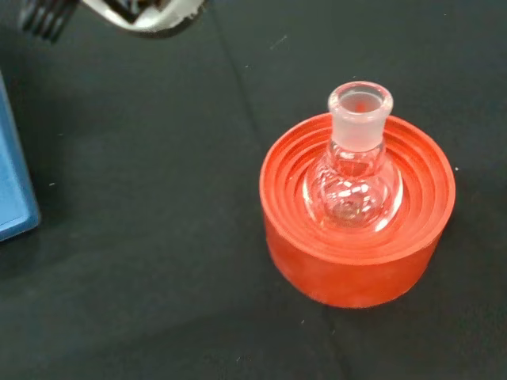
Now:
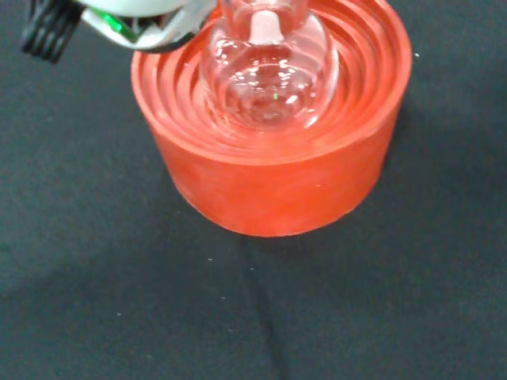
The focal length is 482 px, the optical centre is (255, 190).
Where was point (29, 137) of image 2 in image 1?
[166, 217]
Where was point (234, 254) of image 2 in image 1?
[319, 319]
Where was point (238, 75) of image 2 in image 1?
[331, 193]
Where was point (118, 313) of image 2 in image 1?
[238, 357]
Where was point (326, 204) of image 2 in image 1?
[391, 288]
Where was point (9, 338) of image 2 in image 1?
[161, 369]
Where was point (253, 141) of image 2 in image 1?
[341, 241]
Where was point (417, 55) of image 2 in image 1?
[459, 169]
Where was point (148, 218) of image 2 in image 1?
[255, 286]
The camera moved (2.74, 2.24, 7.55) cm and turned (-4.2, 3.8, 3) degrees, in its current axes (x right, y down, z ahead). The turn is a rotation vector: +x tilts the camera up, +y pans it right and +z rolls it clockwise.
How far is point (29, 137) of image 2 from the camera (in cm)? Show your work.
Same point in image 1: (166, 217)
Lens distortion: small
Without the rotation = (166, 217) rotated by (4.2, -3.8, -3) degrees = (133, 187)
Parallax in x = 133 − 29 = 104 px
Pixels from centre = 133 − 255 = -122 px
Depth = (focal length × move right − pixels from centre × move ahead) / parallax = (482 × 2.74 − (-122) × 7.55) / 104 = (1320.68 − (-921.1)) / 104 = 2241.78 / 104 = 21.6 cm
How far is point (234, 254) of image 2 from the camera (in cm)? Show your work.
Same point in image 1: (319, 319)
Lens distortion: small
Without the rotation = (319, 319) rotated by (4.2, -3.8, -3) degrees = (292, 278)
Parallax in x = 292 − 234 = 58 px
Pixels from centre = 292 − 255 = 37 px
Depth = (focal length × move right − pixels from centre × move ahead) / parallax = (482 × 2.74 − 37 × 7.55) / 58 = (1320.68 − 279.35) / 58 = 1041.33 / 58 = 18.0 cm
